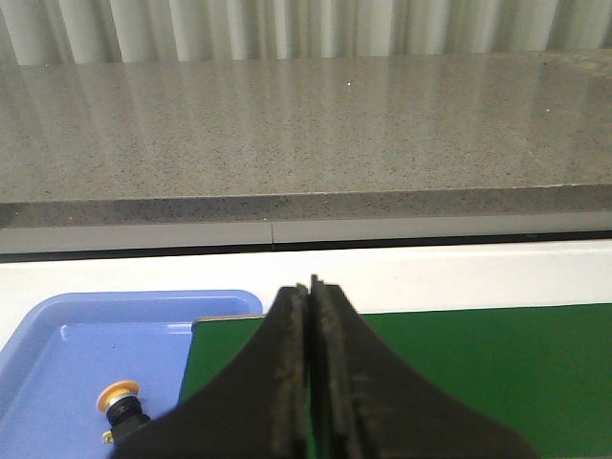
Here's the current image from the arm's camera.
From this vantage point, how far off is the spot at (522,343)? 42.2 cm
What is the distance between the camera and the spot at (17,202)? 59.1 cm
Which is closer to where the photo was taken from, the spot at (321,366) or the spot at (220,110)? the spot at (321,366)
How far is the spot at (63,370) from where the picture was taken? 48.7 cm
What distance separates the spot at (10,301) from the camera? 57.7 cm
